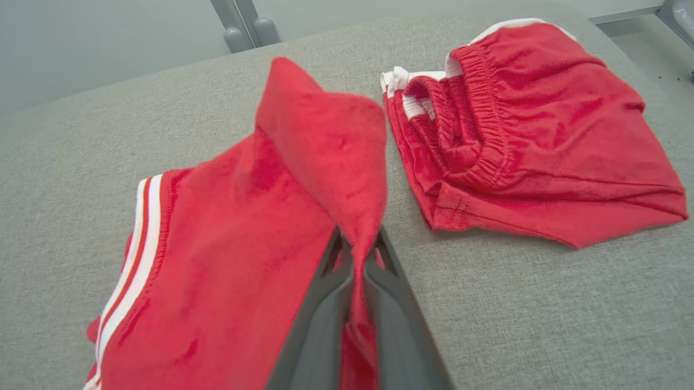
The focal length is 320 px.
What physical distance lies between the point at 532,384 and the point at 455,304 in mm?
54

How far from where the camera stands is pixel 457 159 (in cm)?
18.8

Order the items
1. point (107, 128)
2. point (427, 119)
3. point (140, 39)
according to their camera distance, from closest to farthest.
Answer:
1. point (427, 119)
2. point (107, 128)
3. point (140, 39)

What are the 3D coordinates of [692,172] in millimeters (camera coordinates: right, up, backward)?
(238, 16, -206)

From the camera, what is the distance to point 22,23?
524 mm

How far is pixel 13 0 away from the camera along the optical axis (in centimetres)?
49.0

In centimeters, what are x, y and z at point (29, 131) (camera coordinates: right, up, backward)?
(-35.3, 7.1, -33.4)

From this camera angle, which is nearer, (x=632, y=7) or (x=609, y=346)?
(x=609, y=346)

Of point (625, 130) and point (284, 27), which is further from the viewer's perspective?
point (284, 27)

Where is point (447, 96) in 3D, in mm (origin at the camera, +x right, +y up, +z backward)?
(72, 70, -225)

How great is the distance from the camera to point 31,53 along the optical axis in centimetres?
57.1

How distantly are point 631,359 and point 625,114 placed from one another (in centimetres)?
14.7

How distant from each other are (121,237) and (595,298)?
0.32 meters

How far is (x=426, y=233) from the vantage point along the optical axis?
0.670ft

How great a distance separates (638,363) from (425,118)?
191 millimetres

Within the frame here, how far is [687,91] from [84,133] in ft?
3.63

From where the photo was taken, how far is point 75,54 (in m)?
0.59

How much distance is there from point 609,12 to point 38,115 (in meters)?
1.08

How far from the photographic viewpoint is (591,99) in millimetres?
209

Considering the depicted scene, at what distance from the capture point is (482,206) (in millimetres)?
180

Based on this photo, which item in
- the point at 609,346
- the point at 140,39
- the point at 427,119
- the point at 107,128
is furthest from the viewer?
the point at 140,39

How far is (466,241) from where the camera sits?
0.651ft
